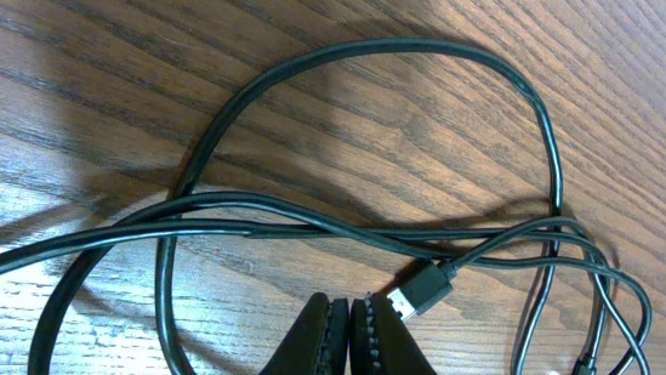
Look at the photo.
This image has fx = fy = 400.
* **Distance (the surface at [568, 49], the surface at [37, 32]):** 7.3 inches
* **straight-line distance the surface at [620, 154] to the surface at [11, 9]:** 10.0 inches
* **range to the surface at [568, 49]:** 6.4 inches
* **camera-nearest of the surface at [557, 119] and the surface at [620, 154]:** the surface at [557, 119]
